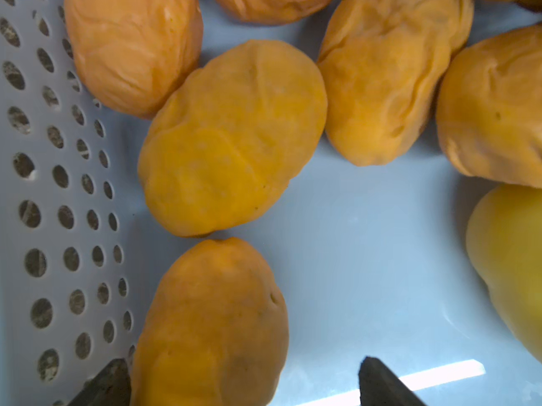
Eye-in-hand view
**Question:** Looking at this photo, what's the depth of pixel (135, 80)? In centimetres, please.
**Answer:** approx. 11.0 centimetres

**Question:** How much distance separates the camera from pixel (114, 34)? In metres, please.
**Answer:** approx. 0.105 metres

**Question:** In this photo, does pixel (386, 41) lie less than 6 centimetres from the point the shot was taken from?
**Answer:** no

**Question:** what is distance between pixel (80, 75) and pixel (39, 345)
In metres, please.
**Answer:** approx. 0.099 metres

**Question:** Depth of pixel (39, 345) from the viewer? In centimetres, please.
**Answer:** approx. 7.2 centimetres

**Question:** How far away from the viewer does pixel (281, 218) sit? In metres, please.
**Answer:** approx. 0.150 metres

